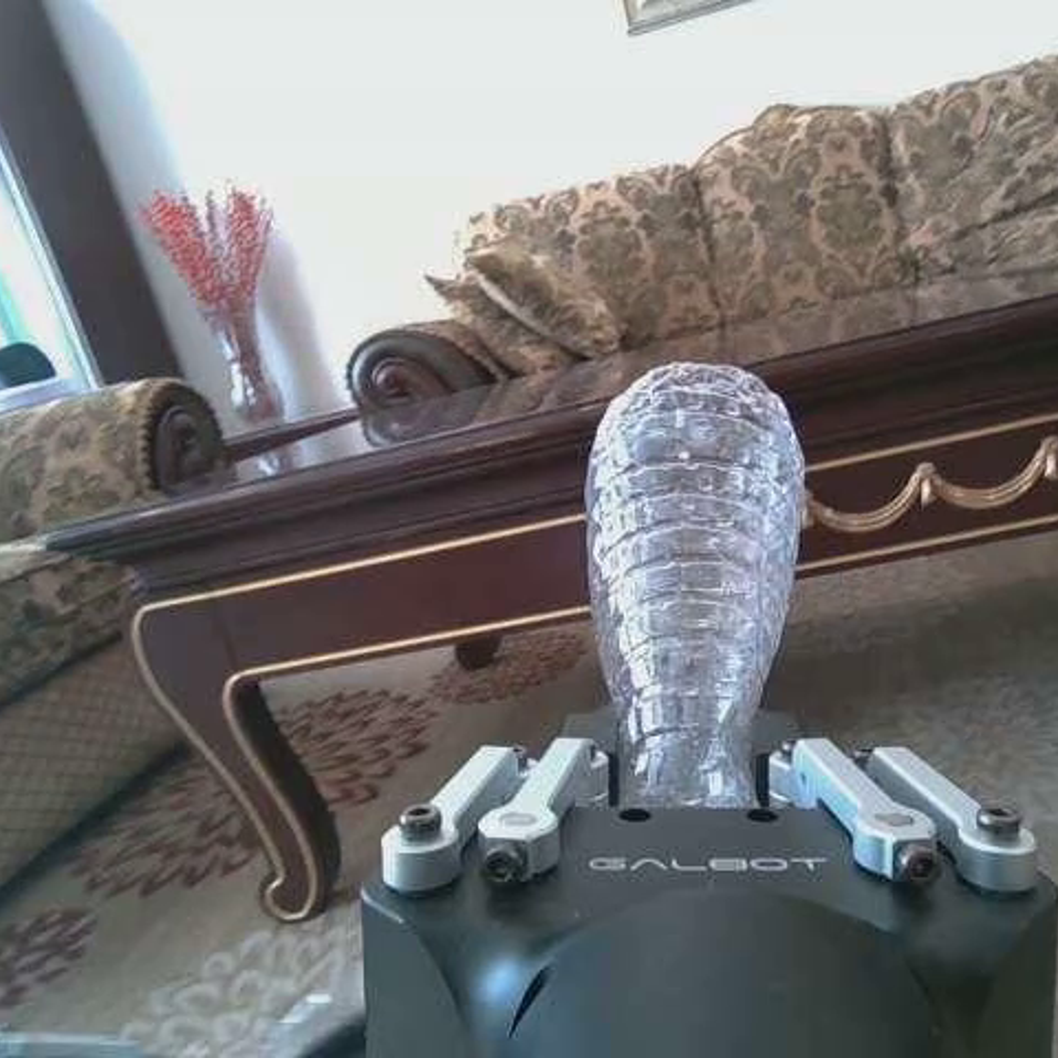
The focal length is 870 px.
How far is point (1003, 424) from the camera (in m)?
0.750
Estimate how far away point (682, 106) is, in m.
2.605
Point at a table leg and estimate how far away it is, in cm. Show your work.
Position in the image: (217, 706)
Endpoints: (163, 604), (322, 907)
Size in the image = sqrt((322 - 163)^2 + (907 - 604)^2) = 342 px
Physical size: about 39.4 cm
Distance from the camera = focal length * physical size / size in the image = 870 * 39.4 / 342 = 100.2 cm
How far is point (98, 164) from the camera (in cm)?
280.3
